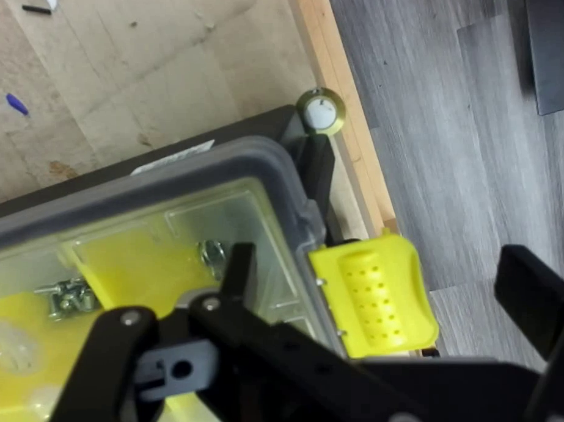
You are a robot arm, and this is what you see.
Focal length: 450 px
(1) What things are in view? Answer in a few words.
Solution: Plastic case, yellow latch, metal hardware, tape roll, gripper, wooden surface, floor
(2) closer one? the spot at (30, 16) / the spot at (201, 191)
Tell me briefly.
Solution: Going with the spot at (201, 191).
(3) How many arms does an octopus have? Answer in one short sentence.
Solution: An octopus has eight arms.
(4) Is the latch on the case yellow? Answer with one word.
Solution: Yes
(5) depth check: the spot at (489, 195) beyond the lid at (130, 255)?
Solution: Yes
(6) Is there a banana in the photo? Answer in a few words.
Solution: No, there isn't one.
(7) Can you tell me which is farther away, the spot at (272, 84) or the spot at (555, 363)? Answer in a sentence.
Solution: I think the spot at (272, 84).
